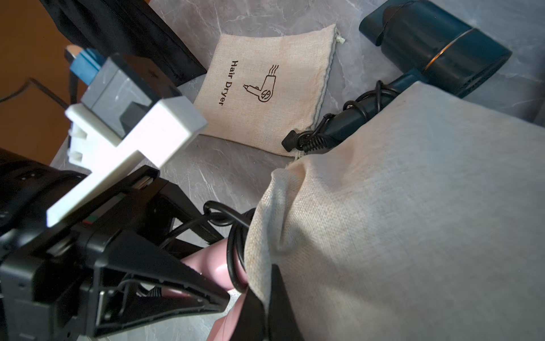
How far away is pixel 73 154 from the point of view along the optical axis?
0.355 ft

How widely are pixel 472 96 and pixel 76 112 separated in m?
0.383

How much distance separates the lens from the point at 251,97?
34.3 cm

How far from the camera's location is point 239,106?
345 mm

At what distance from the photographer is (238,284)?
118 mm

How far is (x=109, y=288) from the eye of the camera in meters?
0.100

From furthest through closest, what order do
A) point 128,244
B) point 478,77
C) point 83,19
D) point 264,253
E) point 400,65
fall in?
point 83,19, point 400,65, point 478,77, point 128,244, point 264,253

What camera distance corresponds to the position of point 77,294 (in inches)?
3.95

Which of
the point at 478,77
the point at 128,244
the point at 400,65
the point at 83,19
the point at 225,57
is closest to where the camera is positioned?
the point at 128,244

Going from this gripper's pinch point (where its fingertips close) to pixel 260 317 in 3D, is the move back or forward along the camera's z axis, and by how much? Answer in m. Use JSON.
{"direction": "back", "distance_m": 0.031}

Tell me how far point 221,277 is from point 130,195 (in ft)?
0.264

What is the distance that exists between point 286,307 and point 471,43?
0.290 metres

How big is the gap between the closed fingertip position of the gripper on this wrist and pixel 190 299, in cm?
6.9

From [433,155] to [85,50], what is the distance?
0.200m

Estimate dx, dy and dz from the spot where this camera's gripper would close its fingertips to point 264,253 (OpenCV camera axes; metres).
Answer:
(-0.001, -0.016, -0.013)

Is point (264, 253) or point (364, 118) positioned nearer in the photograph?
point (264, 253)

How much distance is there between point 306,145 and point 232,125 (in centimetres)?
14.6

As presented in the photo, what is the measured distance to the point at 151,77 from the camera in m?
0.093

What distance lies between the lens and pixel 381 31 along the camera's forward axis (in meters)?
0.259

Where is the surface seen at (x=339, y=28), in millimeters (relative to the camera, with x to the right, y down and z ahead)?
(127, -223, 331)

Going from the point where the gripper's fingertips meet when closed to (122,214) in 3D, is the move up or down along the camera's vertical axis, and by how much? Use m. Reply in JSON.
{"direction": "up", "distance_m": 0.023}

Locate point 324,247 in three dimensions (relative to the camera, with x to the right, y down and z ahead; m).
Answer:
(0.031, 0.041, 0.103)

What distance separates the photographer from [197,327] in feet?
0.852

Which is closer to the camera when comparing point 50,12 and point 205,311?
point 205,311

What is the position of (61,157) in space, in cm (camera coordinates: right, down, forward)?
(-51.4, -1.9, 47.8)

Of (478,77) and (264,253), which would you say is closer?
(264,253)

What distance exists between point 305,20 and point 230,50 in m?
0.153
